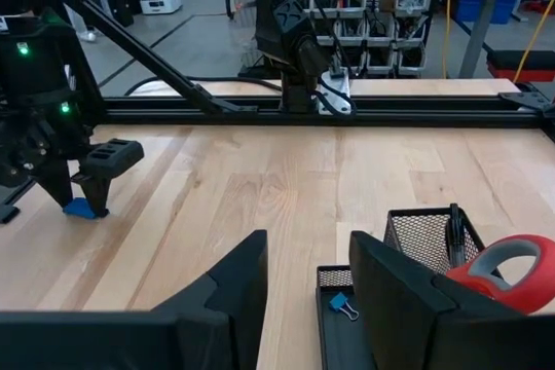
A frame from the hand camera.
Are both of these false from the camera's view: 'the red-handled scissors is left of the gripper' and 'the gripper is right of the red-handled scissors'?
A) yes
B) no
Answer:
A
If you cut the photo in half but wanted to keep the red-handled scissors, which half would you throw away, left or right?
A) left
B) right
Answer:
A
